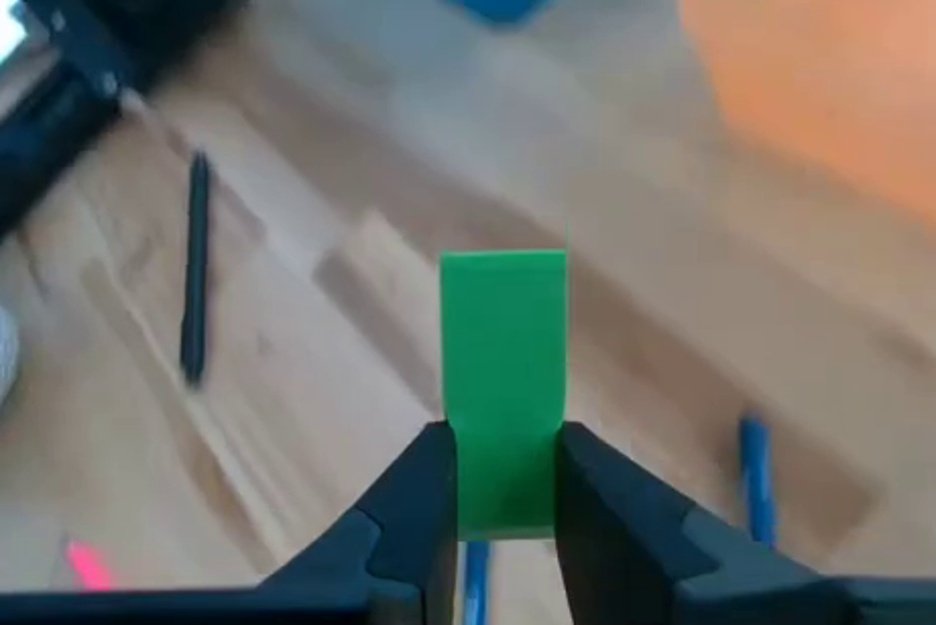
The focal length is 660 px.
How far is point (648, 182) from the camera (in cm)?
26.6
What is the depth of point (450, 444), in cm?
9.7
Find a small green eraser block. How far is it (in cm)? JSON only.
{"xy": [501, 286], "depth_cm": 9.6}
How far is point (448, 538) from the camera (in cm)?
7.4
